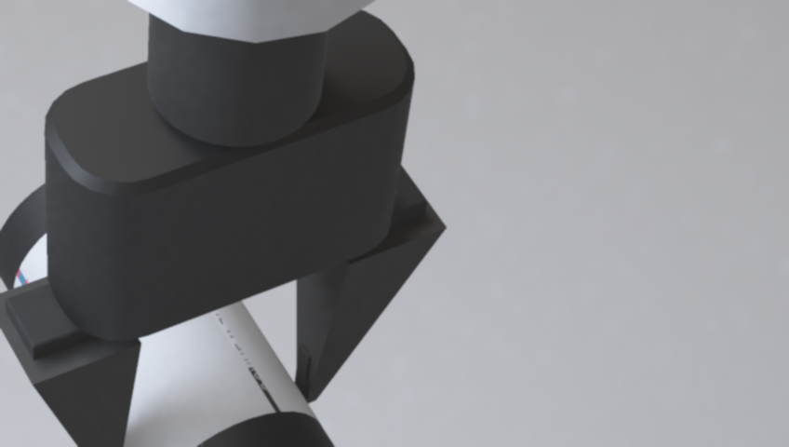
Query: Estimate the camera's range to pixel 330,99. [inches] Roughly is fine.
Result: 22 inches
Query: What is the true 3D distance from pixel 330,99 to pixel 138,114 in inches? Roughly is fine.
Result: 2 inches
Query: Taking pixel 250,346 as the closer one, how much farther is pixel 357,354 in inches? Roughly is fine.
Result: 20 inches
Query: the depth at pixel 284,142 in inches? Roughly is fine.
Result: 21 inches
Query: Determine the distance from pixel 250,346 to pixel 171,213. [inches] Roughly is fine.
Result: 5 inches
